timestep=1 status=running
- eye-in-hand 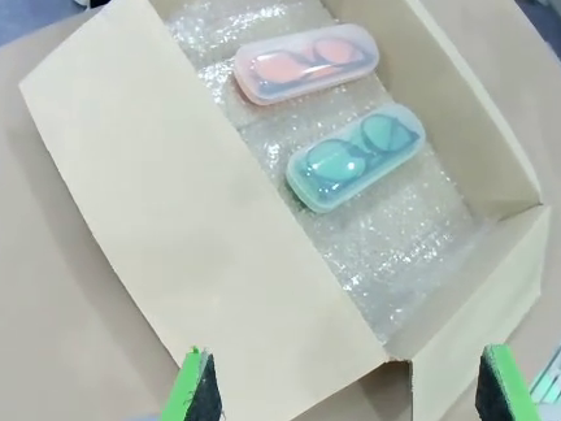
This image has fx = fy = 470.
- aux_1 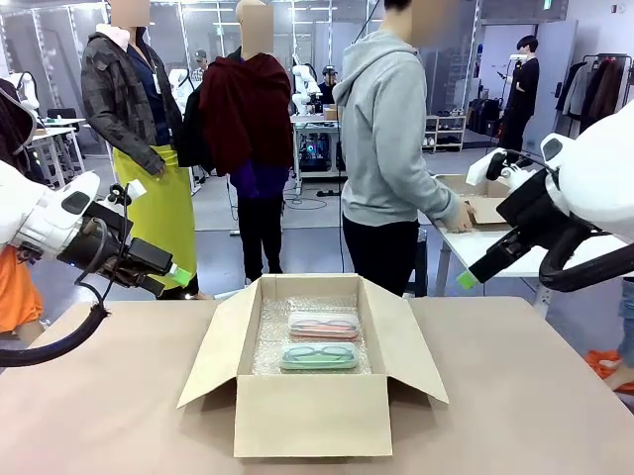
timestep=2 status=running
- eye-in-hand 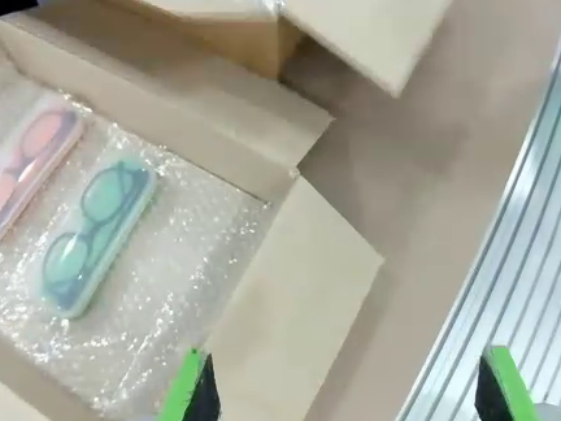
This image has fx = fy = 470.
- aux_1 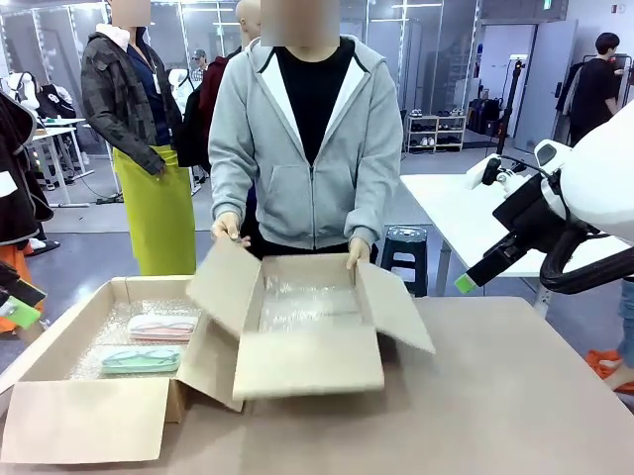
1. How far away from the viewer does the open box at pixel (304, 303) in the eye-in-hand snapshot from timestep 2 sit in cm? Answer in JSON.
{"answer_cm": 35}
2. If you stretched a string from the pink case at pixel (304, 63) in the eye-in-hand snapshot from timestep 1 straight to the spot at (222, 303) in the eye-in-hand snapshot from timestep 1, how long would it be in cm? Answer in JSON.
{"answer_cm": 26}
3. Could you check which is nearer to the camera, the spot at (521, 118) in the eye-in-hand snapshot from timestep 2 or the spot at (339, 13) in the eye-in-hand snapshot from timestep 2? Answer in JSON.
{"answer": "spot at (339, 13) in the eye-in-hand snapshot from timestep 2"}
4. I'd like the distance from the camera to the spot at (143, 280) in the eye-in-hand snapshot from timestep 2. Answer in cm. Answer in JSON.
{"answer_cm": 42}
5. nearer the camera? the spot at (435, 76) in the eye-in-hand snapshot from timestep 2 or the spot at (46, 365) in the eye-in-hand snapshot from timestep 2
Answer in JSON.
{"answer": "spot at (46, 365) in the eye-in-hand snapshot from timestep 2"}
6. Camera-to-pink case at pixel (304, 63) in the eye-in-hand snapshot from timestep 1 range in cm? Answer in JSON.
{"answer_cm": 45}
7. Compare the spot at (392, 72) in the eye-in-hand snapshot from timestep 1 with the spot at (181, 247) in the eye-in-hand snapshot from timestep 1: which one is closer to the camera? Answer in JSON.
{"answer": "spot at (181, 247) in the eye-in-hand snapshot from timestep 1"}
